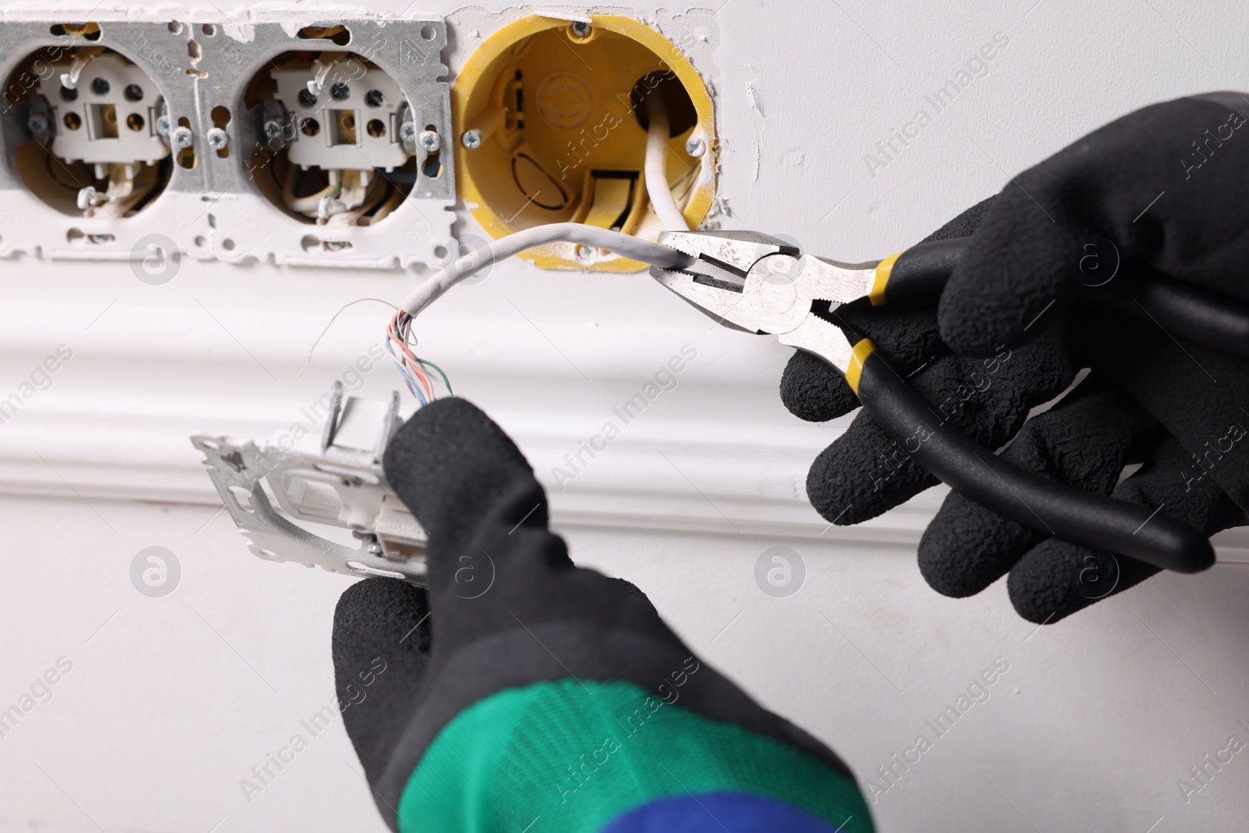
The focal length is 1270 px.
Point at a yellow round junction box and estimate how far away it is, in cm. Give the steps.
Location: (578, 133)
Endpoints: (456, 127), (713, 135)
Size in pixels = sqrt((713 - 456)^2 + (135 - 127)^2) = 257 px
Physical size ≈ 7.2 cm
Depth = focal length * physical size / size in pixels = 1270 * 7.2 / 257 = 35.6 cm
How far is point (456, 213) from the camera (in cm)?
34.3
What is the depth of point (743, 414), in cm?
34.9
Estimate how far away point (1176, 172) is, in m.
0.241
